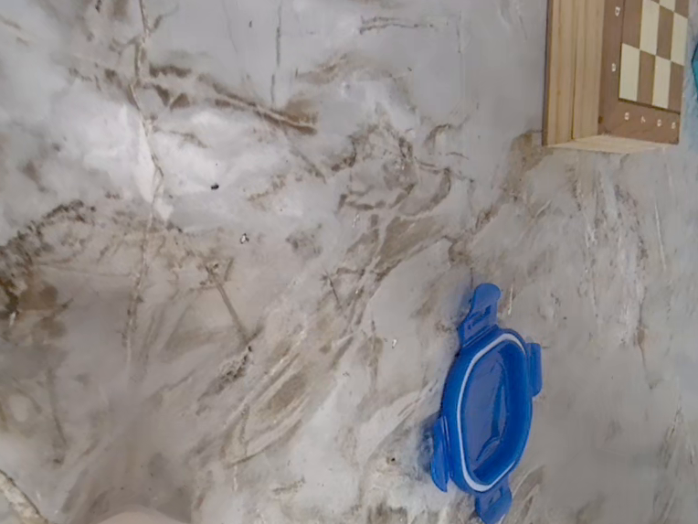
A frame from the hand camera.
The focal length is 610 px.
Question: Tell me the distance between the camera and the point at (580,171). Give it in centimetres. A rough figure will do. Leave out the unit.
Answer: 45

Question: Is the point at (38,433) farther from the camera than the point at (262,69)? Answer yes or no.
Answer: no

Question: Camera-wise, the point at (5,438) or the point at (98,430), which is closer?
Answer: point at (5,438)

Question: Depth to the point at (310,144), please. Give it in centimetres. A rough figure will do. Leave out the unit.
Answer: 25

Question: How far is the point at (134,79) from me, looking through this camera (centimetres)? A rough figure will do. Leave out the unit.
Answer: 19

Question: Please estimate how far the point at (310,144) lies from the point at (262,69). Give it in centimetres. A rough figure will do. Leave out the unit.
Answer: 3

